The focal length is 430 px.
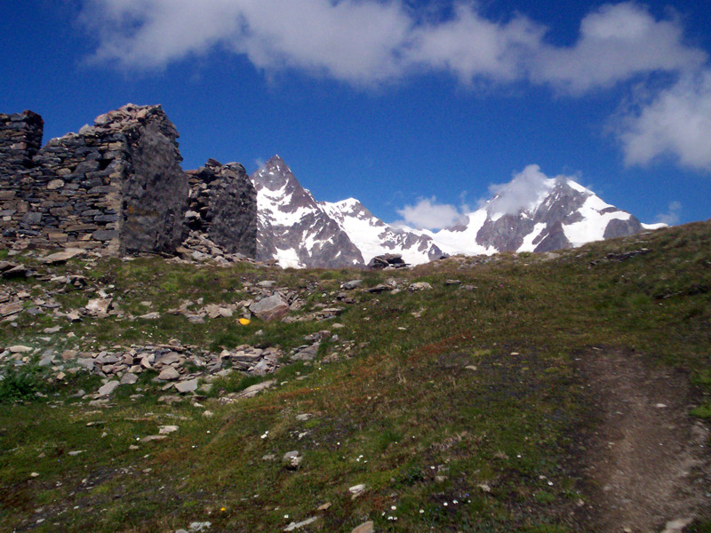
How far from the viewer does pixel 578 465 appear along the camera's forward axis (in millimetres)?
7617

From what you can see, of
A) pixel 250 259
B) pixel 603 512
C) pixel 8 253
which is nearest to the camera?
pixel 603 512

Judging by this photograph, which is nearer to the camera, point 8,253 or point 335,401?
point 335,401

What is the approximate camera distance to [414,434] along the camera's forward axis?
30.8 ft

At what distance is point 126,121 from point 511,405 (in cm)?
2909

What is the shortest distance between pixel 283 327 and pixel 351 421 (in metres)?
9.58

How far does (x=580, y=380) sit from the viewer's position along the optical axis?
1120 centimetres

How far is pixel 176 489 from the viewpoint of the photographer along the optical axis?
873 cm

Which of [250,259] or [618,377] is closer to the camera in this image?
[618,377]

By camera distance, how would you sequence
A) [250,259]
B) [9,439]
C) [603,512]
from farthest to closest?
[250,259]
[9,439]
[603,512]

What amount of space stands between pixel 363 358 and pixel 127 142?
20.4 metres

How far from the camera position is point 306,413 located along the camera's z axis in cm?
1181

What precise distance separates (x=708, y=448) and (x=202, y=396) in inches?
524

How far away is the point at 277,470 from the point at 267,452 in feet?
3.13

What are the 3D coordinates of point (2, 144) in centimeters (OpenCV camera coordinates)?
(-2159, -747, 2653)

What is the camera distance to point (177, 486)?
28.9 feet

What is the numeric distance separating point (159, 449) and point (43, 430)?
10.4ft

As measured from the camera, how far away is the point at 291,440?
10430 millimetres

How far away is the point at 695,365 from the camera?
11.1 meters

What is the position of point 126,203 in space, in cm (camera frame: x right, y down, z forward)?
(-1365, -374, 2589)

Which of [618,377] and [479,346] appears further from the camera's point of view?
[479,346]

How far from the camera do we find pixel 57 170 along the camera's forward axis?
2595cm

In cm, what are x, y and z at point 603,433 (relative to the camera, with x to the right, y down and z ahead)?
(491, 333, 862)
